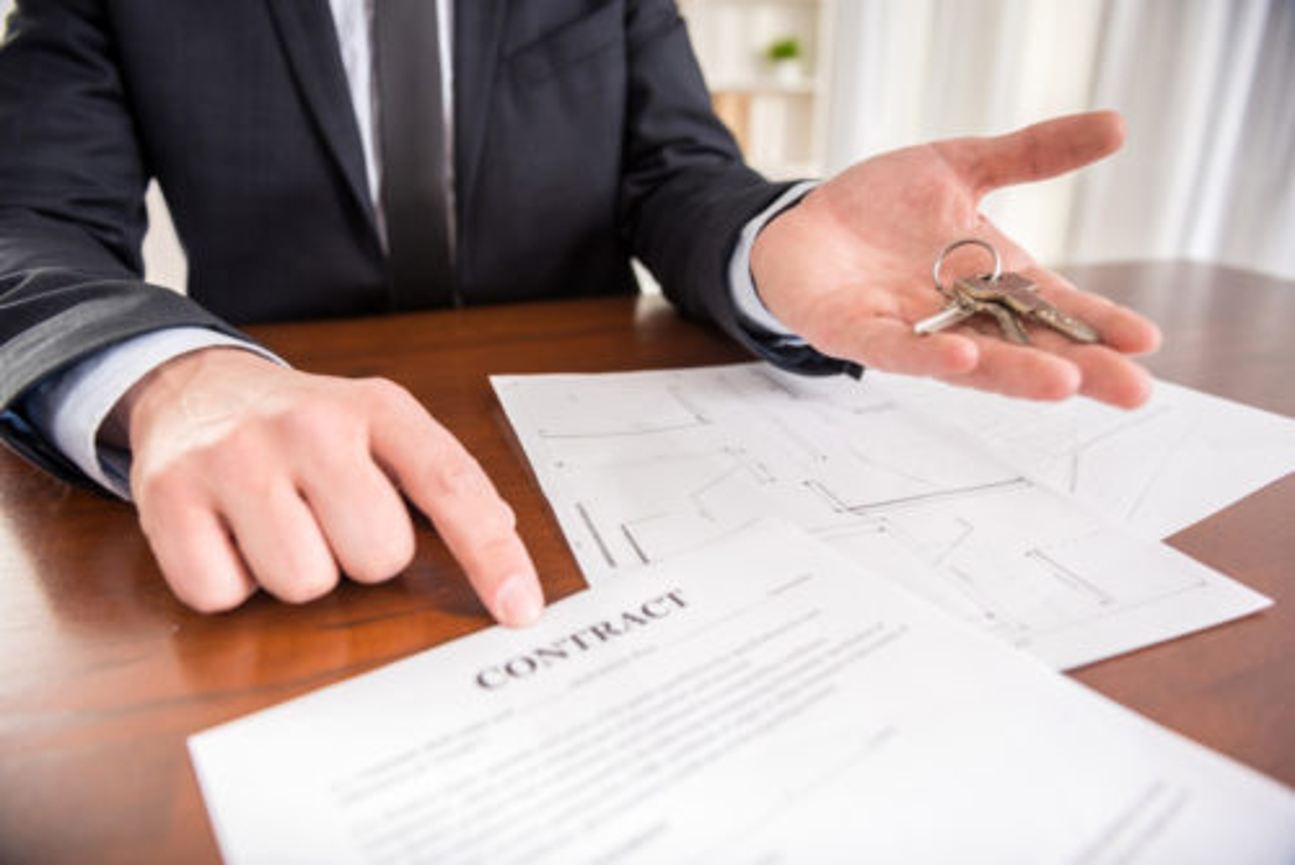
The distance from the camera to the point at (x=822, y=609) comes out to 249 mm.
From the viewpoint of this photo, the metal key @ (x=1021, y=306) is 322 mm away.
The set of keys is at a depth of 333 mm.
